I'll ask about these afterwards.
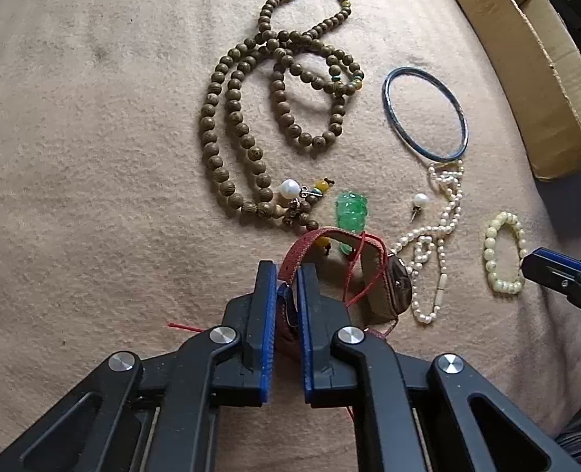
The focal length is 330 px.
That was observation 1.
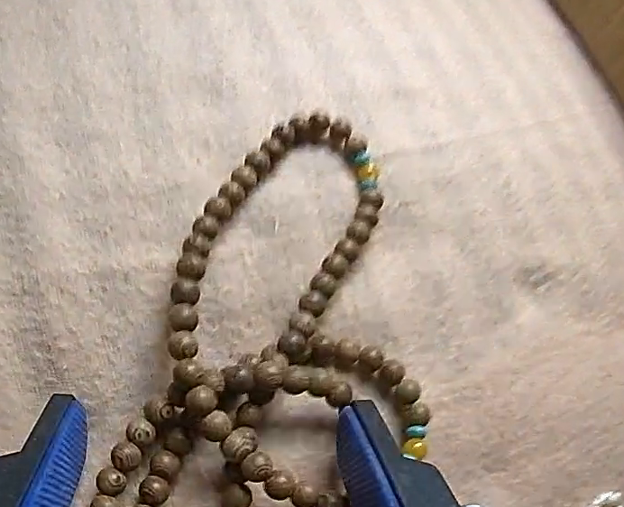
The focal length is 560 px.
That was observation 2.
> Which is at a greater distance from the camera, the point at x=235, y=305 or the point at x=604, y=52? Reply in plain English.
My answer is the point at x=604, y=52.
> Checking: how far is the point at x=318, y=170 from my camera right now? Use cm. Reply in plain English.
The depth is 16 cm.
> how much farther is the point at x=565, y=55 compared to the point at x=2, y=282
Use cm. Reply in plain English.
The point at x=565, y=55 is farther by 12 cm.
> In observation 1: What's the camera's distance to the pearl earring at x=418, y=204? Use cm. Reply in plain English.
Around 17 cm.
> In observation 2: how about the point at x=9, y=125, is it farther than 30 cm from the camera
no
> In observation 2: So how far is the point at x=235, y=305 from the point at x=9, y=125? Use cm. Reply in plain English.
Around 8 cm, point to point.
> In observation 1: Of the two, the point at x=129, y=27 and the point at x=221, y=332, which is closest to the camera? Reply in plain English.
The point at x=221, y=332 is nearer.
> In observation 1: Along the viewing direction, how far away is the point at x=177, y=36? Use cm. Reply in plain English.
Approximately 14 cm.
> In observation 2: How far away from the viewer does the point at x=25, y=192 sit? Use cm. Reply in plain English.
About 13 cm.
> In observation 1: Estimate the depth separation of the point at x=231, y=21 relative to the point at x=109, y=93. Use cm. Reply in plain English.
Depth difference is 3 cm.
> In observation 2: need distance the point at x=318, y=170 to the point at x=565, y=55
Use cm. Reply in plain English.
They're about 16 cm apart.
